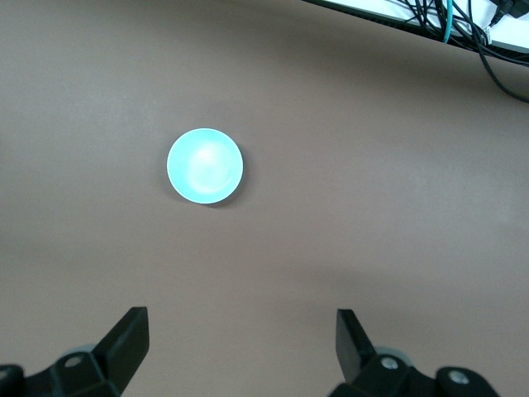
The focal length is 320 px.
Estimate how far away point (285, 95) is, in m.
0.554
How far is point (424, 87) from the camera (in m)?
0.568
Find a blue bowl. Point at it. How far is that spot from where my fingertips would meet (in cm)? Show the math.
Where the fingertips would meet: pixel (245, 316), depth ≈ 16.4 cm
Blue bowl: pixel (205, 165), depth ≈ 54.1 cm
Ahead = object depth - fingertip depth = 54.1 - 16.4 = 37.7 cm
Right of the fingertips ≈ -9.3 cm
Down from the fingertips ≈ -11.7 cm
Straight-line distance = sqrt(ahead^2 + right^2 + down^2) = sqrt(37.7^2 + (-9.3)^2 + (-11.7)^2) = 40.6 cm
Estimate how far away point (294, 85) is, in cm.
55.4
